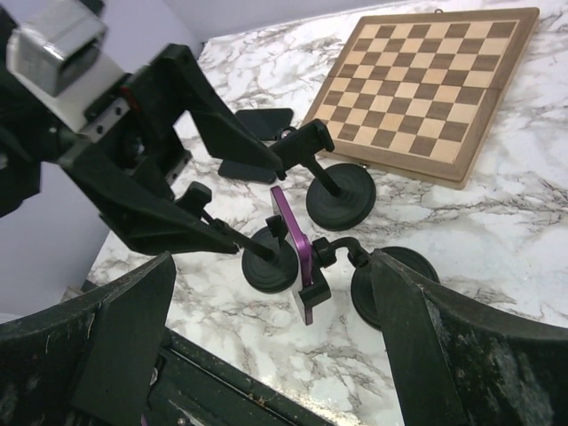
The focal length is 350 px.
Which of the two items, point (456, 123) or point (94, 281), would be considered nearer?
point (456, 123)

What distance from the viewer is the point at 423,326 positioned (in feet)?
0.297

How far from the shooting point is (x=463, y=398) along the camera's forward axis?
7.1cm

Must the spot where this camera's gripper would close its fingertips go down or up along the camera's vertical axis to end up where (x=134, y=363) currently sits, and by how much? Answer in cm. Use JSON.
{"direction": "down", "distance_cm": 2.7}

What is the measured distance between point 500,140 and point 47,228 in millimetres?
876

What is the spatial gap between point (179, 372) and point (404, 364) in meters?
0.551

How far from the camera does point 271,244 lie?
0.560m

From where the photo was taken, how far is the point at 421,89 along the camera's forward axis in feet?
1.721

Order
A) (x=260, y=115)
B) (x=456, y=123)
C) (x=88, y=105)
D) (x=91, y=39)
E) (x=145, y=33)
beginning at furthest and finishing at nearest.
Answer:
(x=145, y=33)
(x=260, y=115)
(x=456, y=123)
(x=88, y=105)
(x=91, y=39)

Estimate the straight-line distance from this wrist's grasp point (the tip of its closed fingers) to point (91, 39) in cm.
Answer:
16.1

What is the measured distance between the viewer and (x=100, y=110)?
23.2 cm

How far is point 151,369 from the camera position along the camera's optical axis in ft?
0.400

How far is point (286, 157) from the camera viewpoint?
38.7 centimetres

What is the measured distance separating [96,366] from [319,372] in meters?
0.419

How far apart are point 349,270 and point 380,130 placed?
0.713 ft

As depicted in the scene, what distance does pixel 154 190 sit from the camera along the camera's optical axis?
0.903 ft

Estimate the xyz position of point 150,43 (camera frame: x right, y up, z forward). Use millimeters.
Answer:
(-349, 441, 887)

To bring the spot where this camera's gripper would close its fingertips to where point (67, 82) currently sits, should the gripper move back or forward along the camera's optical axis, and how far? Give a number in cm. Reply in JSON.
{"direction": "forward", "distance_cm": 5.8}

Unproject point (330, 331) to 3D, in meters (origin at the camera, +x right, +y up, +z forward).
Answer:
(0.060, -0.159, 0.474)

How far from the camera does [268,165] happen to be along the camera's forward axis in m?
0.306

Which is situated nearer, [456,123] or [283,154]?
[283,154]

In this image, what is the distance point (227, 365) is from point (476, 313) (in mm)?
516

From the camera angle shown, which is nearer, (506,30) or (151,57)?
(506,30)

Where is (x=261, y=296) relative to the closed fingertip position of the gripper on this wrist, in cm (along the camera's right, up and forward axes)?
(-3.3, -10.9, 40.0)

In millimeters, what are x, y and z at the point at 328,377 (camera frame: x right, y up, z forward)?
(55, -211, 450)

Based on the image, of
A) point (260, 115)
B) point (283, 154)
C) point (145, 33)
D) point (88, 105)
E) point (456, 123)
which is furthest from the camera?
point (145, 33)

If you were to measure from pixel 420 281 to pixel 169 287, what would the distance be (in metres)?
0.096
